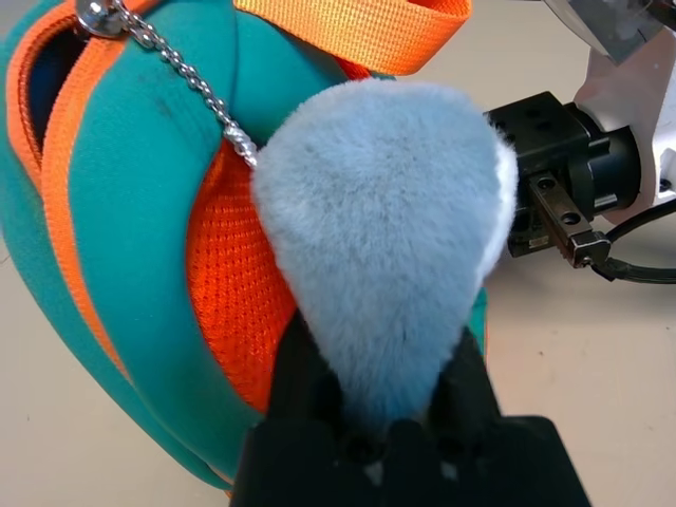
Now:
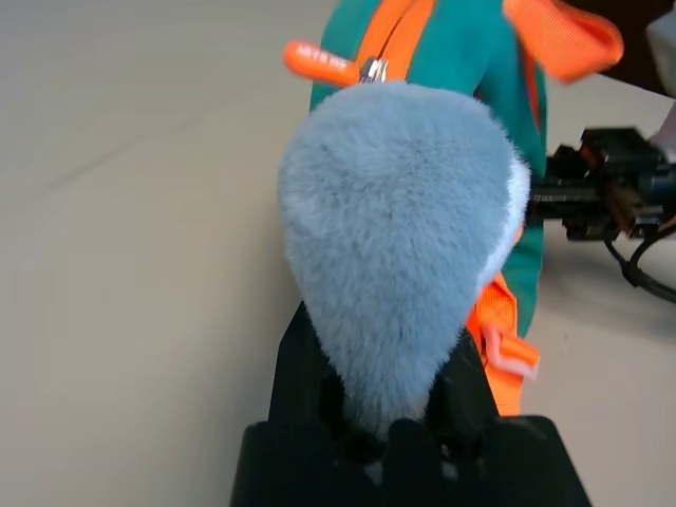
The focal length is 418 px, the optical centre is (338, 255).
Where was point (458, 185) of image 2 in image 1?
moved
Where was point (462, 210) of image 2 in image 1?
moved
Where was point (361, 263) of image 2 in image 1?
moved
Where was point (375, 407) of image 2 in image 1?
moved
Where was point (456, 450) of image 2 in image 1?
on the gripper
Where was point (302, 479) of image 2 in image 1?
on the gripper
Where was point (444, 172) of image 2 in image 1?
moved
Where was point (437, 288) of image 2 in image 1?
moved
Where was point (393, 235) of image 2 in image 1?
moved
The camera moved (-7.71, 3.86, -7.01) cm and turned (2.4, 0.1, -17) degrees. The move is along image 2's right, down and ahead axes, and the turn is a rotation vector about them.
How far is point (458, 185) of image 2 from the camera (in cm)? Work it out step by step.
Same point in image 1: it moved, so can't triangulate
Estimated depth ≈ 7.3 cm
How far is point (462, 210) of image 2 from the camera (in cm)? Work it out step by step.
Same point in image 1: it moved, so can't triangulate
Estimated depth ≈ 7.2 cm
